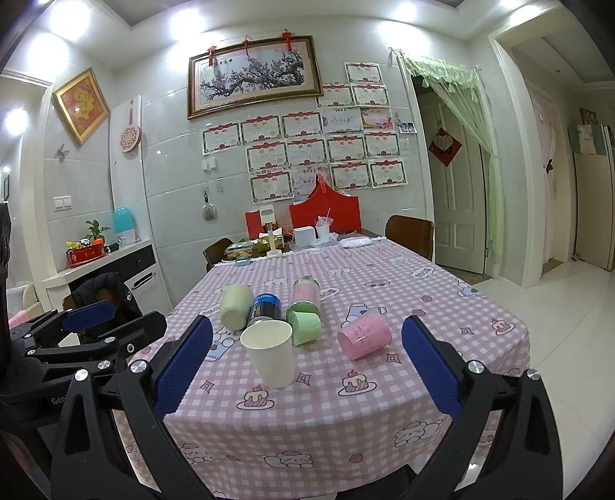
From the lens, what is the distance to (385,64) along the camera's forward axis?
1354 millimetres

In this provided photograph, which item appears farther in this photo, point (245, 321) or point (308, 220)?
point (308, 220)

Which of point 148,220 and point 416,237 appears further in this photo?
point 148,220

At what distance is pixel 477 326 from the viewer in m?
0.34

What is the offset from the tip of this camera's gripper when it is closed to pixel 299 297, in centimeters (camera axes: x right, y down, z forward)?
(-1.5, 5.5, 33.6)

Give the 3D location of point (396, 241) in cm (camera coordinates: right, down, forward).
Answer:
(47.5, -4.7, 119.7)

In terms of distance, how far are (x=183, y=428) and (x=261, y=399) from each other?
0.435ft

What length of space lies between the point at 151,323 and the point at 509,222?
2550mm

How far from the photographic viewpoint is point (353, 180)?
5.105 feet

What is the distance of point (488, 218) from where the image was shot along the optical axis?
1823 millimetres

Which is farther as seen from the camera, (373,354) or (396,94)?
(396,94)

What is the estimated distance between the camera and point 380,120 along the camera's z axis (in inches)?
57.81

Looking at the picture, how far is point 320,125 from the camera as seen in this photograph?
4.776 feet

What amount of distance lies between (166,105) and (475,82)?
2704 mm

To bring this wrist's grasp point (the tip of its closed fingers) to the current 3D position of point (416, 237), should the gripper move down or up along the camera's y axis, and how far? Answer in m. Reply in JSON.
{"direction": "up", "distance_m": 0.098}

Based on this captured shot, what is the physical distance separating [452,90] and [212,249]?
2.20 metres

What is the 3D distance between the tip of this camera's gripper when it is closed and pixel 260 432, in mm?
236

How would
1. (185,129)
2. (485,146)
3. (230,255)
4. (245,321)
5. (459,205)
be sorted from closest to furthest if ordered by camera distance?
1. (245,321)
2. (230,255)
3. (185,129)
4. (485,146)
5. (459,205)

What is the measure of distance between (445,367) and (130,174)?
2004 millimetres

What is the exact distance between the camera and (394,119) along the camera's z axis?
1.47 m

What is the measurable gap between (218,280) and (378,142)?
54.63 inches

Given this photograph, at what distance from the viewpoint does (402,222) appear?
119.5 cm

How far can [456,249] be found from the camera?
2.25 m

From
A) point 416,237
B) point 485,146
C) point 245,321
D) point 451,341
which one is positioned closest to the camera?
point 451,341

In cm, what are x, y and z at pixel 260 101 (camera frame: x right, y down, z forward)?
(-31.3, -101.4, 136.9)

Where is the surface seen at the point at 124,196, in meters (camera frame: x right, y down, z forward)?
(-1.406, -0.415, 1.397)

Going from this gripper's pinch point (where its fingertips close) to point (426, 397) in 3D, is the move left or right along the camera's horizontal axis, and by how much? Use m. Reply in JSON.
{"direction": "right", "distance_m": 0.158}
